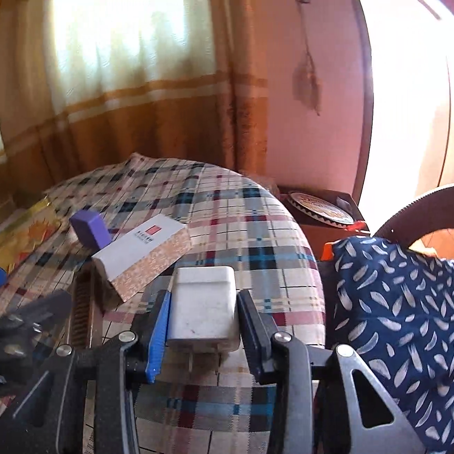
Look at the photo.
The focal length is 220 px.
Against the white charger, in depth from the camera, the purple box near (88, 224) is farther.
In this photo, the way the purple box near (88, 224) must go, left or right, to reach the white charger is right.
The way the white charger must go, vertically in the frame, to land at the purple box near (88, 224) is up.
